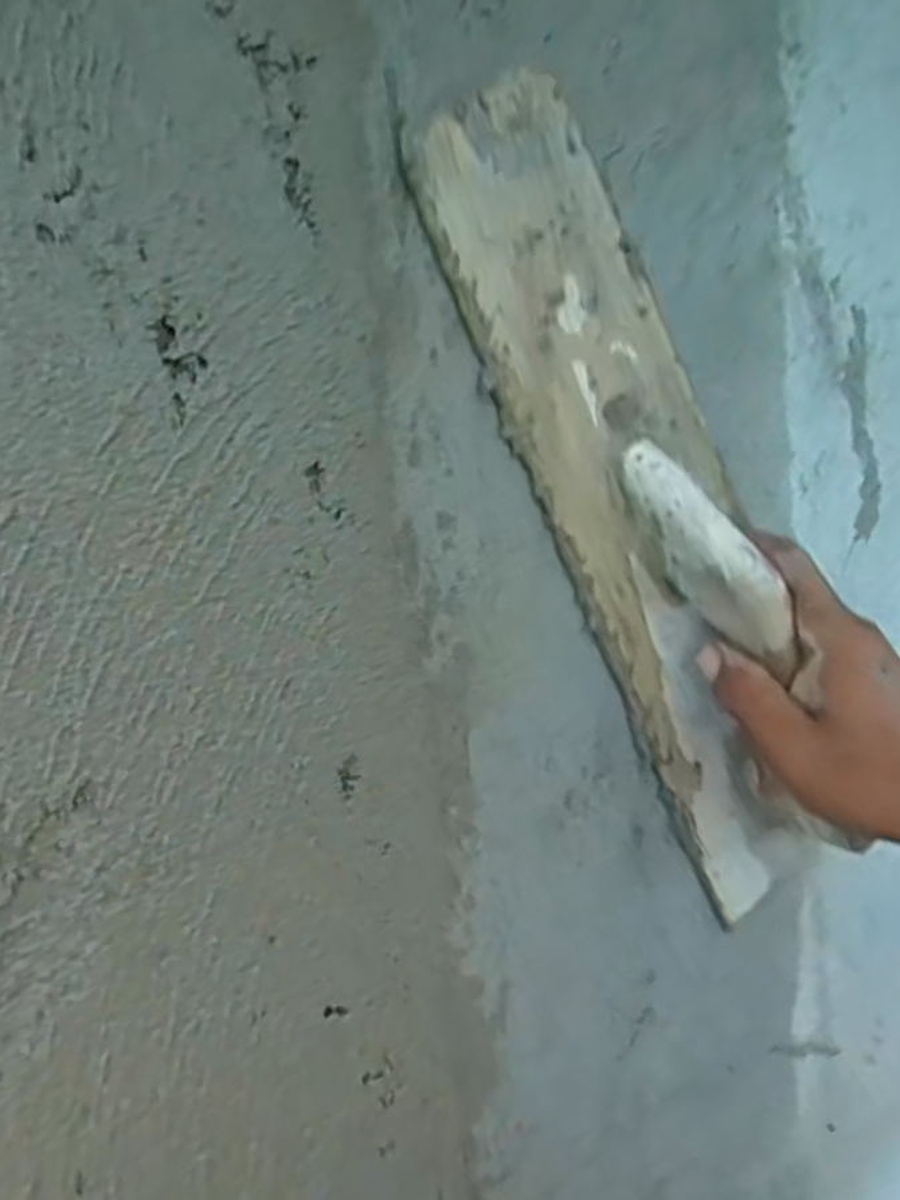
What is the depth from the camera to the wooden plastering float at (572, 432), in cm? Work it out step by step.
Edges: (471, 94), (783, 879)
Physical size across the view ≈ 36.1 cm
Apparent size = √((783 − 471)² + (879 − 94)²) = 845 px
Focal length ≈ 920 px
Depth = focal length × physical size ÷ apparent size = 920 × 36.1 ÷ 845 = 39.3 cm
